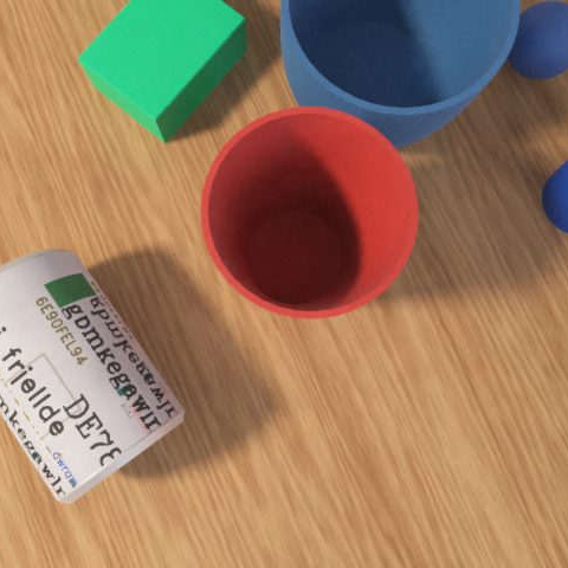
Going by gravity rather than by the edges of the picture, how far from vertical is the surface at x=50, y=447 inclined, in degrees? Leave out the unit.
62

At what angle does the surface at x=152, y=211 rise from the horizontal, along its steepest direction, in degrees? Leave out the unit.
0

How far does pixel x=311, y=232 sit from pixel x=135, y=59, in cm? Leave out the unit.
13.9

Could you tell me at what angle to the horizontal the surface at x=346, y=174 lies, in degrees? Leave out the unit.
83

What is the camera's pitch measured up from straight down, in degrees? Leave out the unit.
8

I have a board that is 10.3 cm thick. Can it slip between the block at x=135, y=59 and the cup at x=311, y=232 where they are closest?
No.

